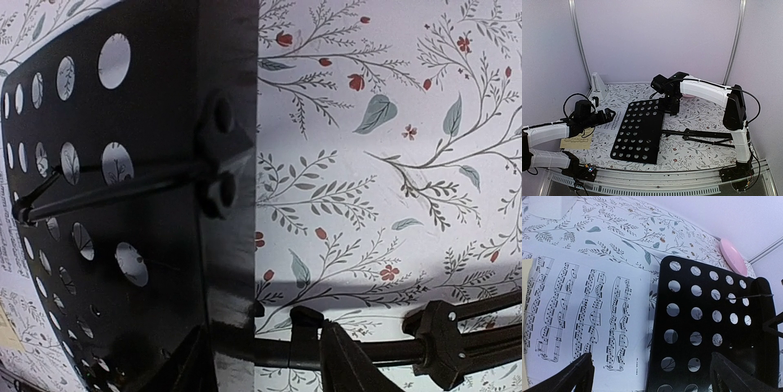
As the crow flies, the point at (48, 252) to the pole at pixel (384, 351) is two hundred forty-nine millimetres.
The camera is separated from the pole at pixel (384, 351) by one hundred fifty-two millimetres.
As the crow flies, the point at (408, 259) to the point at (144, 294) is one hundred seventy-seven millimetres.
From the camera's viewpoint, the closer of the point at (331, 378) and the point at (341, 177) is the point at (331, 378).
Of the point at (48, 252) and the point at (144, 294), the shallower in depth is the point at (144, 294).
